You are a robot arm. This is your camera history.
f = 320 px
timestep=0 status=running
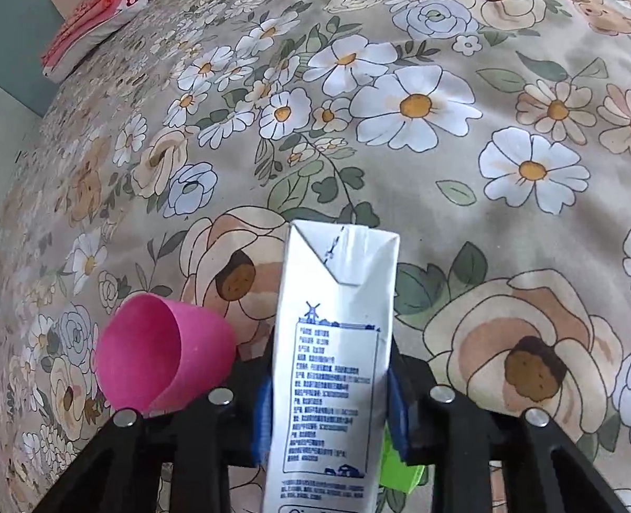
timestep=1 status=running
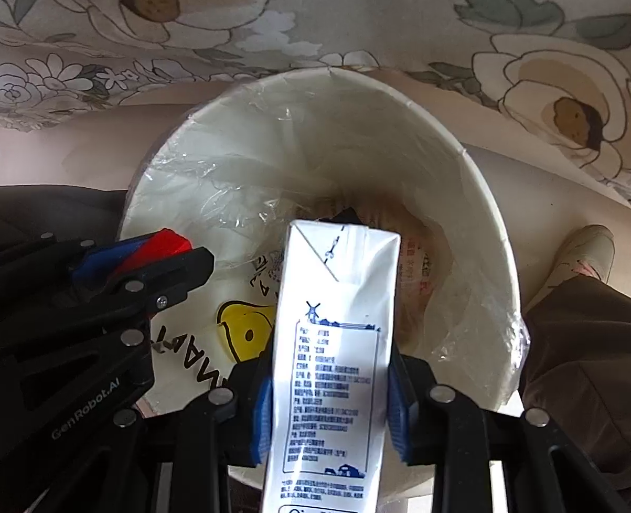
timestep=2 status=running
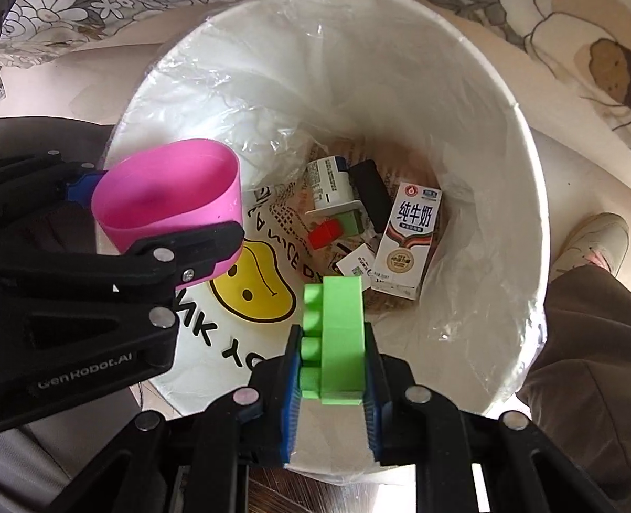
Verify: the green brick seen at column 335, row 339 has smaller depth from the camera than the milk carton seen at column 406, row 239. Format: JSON {"value": true}
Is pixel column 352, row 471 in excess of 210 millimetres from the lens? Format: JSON {"value": false}
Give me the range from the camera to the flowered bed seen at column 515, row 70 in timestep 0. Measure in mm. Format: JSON {"value_mm": 158}
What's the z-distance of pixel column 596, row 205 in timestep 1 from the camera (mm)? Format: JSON {"value_mm": 319}
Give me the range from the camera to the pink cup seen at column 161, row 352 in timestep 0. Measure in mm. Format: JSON {"value_mm": 154}
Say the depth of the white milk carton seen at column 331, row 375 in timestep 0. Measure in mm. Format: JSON {"value_mm": 94}
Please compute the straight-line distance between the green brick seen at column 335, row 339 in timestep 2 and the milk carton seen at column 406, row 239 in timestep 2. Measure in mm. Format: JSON {"value_mm": 229}
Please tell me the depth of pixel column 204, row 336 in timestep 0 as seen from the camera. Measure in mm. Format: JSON {"value_mm": 144}
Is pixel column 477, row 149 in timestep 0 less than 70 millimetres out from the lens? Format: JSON {"value": false}
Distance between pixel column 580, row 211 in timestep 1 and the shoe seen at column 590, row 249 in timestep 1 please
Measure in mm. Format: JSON {"value_mm": 63}
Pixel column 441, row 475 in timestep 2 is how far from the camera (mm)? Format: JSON {"value_mm": 48}
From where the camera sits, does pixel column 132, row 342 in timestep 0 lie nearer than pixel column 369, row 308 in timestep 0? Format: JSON {"value": false}
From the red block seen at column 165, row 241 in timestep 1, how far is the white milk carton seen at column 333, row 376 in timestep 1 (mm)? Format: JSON {"value_mm": 94}
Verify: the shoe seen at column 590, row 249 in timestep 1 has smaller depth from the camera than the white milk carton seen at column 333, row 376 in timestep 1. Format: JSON {"value": false}
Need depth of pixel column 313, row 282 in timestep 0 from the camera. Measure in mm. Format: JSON {"value_mm": 100}
